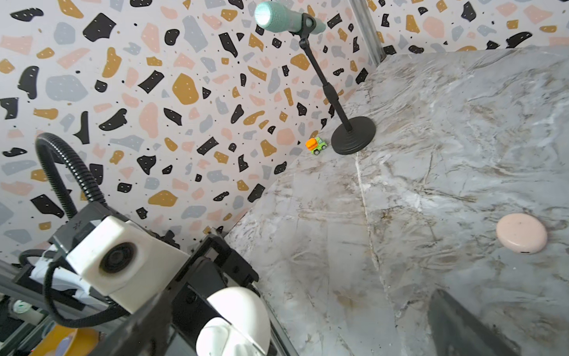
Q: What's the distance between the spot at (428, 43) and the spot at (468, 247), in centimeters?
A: Approximately 57.3 centimeters
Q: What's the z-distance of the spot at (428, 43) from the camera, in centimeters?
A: Approximately 68.8 centimeters
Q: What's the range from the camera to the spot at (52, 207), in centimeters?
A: Approximately 57.7 centimeters
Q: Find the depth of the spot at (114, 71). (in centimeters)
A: Approximately 55.7 centimeters
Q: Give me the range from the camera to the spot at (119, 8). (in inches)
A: Approximately 20.8 inches
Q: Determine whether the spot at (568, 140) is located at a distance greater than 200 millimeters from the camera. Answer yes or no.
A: Yes
